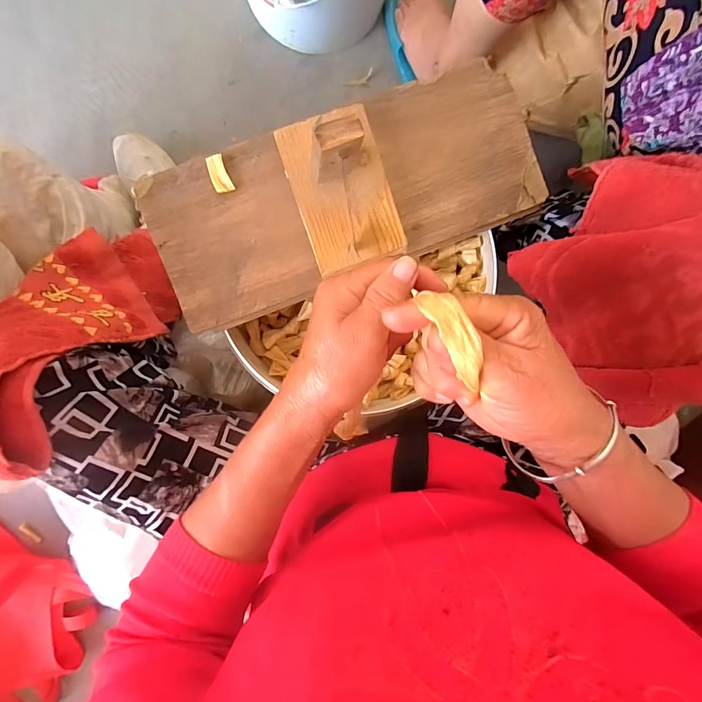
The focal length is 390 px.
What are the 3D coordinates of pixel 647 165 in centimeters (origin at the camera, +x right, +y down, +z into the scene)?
(24.3, -15.3, 32.2)

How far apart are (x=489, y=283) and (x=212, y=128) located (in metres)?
0.58

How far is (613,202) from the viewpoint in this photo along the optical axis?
1.093 ft

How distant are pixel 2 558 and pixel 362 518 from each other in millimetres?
757

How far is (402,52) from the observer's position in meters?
0.69

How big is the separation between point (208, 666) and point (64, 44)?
3.145ft

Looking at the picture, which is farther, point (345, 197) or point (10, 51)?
point (10, 51)

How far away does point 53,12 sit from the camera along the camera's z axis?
0.69m

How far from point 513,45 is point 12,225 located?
717 millimetres

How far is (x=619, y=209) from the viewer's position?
1.088ft

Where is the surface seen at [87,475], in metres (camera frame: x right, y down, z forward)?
(-0.241, 0.113, 0.358)

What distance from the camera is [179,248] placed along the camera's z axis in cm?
39.0

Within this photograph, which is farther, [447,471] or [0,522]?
[0,522]

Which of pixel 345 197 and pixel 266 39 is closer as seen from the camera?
pixel 345 197

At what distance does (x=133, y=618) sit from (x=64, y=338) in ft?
0.79

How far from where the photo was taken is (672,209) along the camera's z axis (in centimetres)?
30.5

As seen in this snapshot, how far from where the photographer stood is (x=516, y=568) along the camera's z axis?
234mm

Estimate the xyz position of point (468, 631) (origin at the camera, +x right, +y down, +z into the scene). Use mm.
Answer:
(60, 142, 199)

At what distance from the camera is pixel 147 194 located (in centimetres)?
38.5

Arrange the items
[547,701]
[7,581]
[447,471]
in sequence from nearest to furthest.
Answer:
[547,701] → [447,471] → [7,581]

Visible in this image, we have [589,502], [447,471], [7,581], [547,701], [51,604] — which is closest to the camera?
[547,701]

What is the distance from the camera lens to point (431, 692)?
0.17 m

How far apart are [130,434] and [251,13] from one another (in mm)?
746
